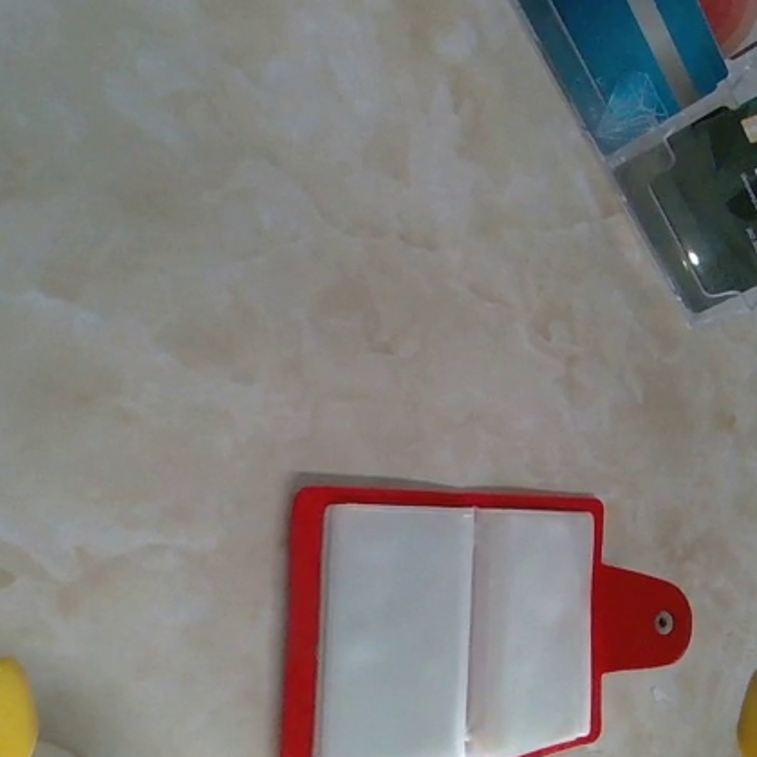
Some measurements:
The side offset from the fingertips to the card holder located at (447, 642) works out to 2 centimeters to the right.
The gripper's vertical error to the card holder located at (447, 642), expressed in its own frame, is 11 centimeters down.
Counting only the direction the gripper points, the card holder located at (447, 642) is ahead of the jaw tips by 13 centimeters.
